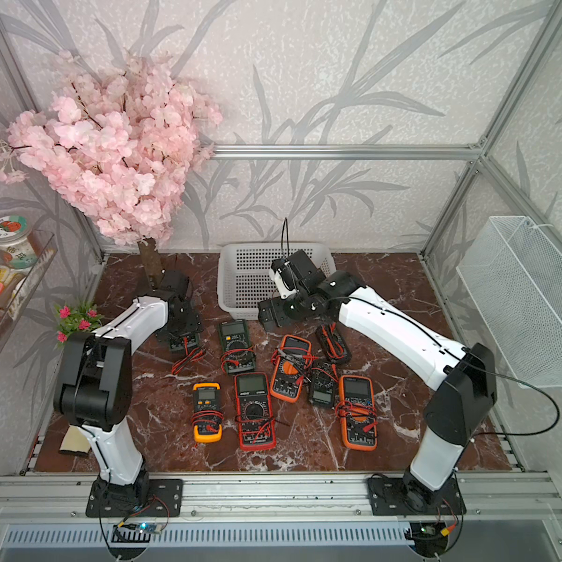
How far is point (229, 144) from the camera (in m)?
0.97
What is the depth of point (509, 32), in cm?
77.0
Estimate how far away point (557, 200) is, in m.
0.76
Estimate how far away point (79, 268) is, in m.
1.15
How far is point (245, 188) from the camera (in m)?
1.08
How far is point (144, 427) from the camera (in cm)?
84.8
